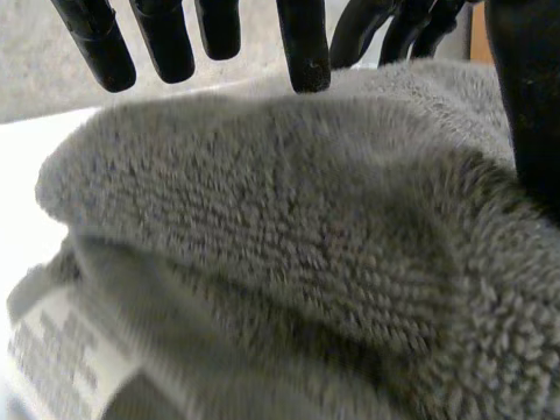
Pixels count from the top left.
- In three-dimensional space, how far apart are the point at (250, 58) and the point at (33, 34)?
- approximately 13.3 inches
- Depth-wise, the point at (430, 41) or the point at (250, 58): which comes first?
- the point at (430, 41)
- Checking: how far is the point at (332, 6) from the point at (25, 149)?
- approximately 24.6 inches
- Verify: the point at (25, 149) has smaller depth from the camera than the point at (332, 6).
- yes
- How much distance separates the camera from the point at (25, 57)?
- approximately 22.6 inches
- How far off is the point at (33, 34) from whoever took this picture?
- approximately 22.6 inches
